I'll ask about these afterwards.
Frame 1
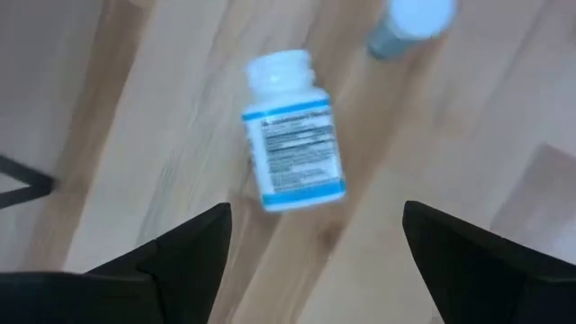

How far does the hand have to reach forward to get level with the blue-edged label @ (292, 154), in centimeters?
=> That'd be 5.3 cm.
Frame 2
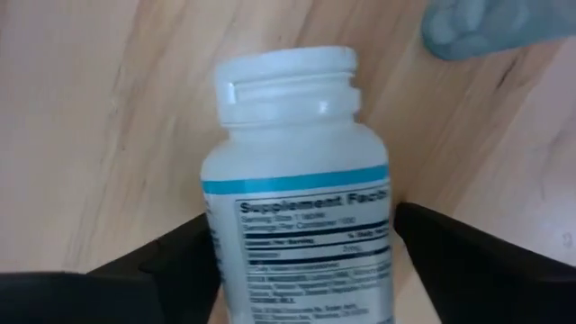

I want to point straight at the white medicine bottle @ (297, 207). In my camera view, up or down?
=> Shift up.
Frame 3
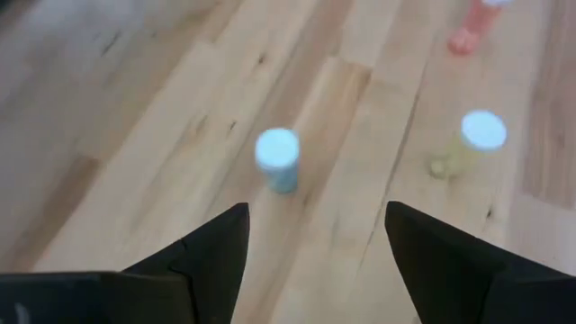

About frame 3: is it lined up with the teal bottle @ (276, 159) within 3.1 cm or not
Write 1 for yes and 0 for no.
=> 1
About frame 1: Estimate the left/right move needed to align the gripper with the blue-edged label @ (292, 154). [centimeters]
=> About 0.9 cm to the left, I think.
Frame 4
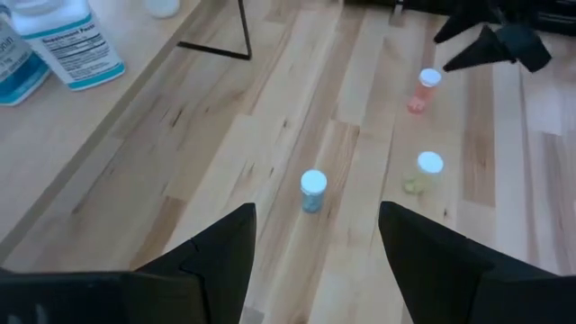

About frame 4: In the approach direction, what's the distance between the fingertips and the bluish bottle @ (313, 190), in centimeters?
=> Roughly 17.3 cm.
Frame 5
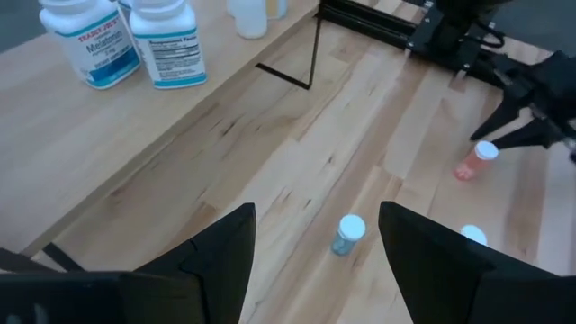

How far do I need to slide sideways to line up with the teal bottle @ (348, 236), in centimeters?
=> From here, 4.8 cm to the right.
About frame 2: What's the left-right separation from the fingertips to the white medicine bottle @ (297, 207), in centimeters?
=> 0.8 cm to the left, more or less.
